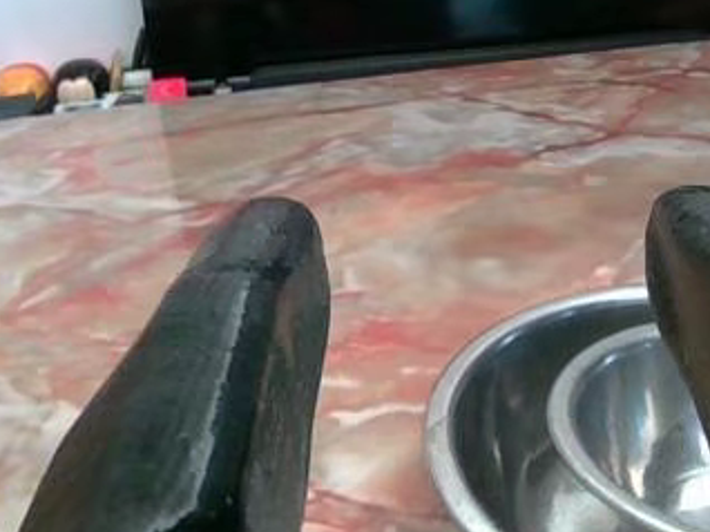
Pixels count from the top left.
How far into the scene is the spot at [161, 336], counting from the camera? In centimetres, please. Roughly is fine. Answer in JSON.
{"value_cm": 7}

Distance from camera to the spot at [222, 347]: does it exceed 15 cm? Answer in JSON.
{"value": false}

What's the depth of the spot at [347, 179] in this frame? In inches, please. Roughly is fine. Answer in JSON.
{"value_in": 26}

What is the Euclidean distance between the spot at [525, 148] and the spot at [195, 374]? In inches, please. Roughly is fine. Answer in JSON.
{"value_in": 25}

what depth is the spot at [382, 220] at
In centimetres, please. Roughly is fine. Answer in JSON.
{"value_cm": 57}

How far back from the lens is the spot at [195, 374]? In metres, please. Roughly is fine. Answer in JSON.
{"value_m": 0.07}

